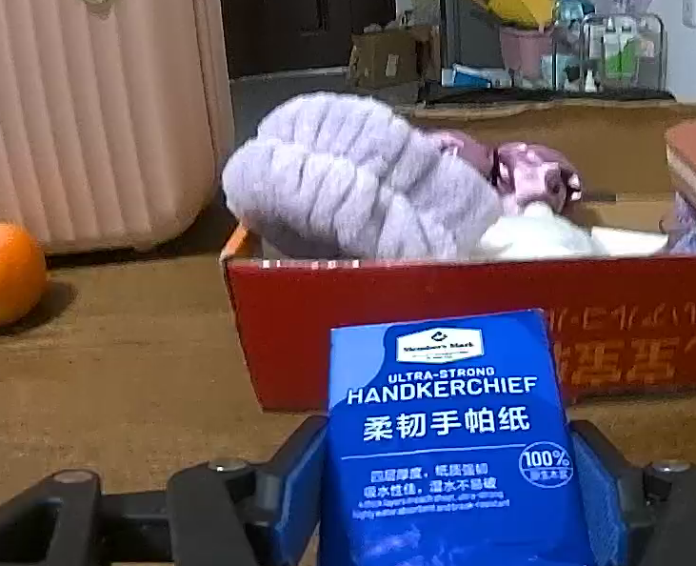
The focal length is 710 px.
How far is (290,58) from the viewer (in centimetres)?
469.3

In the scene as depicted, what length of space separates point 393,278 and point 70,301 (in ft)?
0.80

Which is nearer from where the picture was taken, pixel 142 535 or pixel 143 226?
pixel 142 535

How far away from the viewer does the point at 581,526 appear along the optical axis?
123 mm

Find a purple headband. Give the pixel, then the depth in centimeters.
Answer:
(352, 194), 25.6 centimeters

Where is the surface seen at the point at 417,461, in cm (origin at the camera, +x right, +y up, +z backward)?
(1.3, -3.5, -13.8)

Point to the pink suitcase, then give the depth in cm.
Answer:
(9, 109), 40.1 cm

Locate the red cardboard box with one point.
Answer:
(695, 328)

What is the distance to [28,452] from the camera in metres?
0.29

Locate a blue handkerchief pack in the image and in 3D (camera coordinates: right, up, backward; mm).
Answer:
(452,452), at (20, -34, -139)

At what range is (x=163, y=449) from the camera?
0.944ft

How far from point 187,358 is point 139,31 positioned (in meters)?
0.19

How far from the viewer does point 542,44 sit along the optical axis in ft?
7.74

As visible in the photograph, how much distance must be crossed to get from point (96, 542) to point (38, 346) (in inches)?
12.58

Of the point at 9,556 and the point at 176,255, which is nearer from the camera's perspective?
the point at 9,556

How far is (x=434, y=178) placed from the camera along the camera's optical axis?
0.27 m

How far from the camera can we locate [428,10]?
432.5cm

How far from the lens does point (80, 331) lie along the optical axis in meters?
0.38

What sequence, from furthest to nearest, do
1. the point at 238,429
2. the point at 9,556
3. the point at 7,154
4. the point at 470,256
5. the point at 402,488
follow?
the point at 7,154 → the point at 238,429 → the point at 470,256 → the point at 402,488 → the point at 9,556

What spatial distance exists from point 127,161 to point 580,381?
293mm

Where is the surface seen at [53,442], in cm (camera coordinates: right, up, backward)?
(-13.4, -7.1, -29.6)
